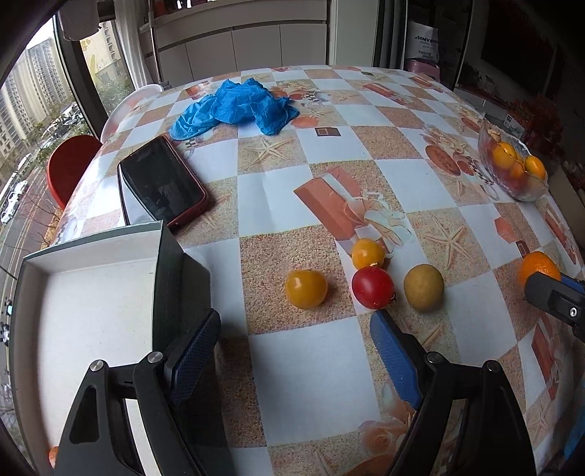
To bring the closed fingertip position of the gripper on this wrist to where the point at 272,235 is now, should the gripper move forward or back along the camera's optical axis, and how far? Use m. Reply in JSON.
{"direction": "forward", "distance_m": 0.022}

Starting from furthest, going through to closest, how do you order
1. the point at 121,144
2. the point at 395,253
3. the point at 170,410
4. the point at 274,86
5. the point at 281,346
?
the point at 274,86 → the point at 121,144 → the point at 395,253 → the point at 281,346 → the point at 170,410

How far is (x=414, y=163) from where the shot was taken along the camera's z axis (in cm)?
19.3

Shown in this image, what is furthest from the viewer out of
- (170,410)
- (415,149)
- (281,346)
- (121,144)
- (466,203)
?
(121,144)

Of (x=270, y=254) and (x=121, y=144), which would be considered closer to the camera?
(x=270, y=254)

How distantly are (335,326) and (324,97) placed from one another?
306 mm

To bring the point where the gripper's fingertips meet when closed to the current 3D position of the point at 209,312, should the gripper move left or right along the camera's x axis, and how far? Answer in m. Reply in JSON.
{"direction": "left", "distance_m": 0.043}

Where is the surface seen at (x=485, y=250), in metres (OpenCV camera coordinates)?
(0.162, 0.000, 0.141)

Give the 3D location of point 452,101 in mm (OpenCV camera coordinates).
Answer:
(330, -312, 307)

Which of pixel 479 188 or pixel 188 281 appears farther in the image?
pixel 479 188

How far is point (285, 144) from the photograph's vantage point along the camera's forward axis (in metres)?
0.205

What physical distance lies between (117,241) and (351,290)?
0.161 m

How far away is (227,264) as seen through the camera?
0.464ft

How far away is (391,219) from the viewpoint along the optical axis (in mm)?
157

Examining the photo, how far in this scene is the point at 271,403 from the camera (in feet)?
0.326

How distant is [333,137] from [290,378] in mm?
217

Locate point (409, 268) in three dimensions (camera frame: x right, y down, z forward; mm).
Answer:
(76, 12, 137)

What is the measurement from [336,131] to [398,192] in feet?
0.335

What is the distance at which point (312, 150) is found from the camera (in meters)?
0.200

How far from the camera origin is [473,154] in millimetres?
214

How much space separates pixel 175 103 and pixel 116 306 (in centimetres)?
36.3

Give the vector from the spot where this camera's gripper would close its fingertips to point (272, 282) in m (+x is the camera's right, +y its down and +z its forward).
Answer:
(-0.013, -0.015, 0.005)

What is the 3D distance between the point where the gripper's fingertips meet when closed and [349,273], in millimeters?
40

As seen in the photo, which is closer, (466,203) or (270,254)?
(270,254)

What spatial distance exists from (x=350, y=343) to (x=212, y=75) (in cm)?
159.5

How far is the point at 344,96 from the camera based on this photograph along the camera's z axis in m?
0.277

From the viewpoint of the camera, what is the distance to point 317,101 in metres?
0.263
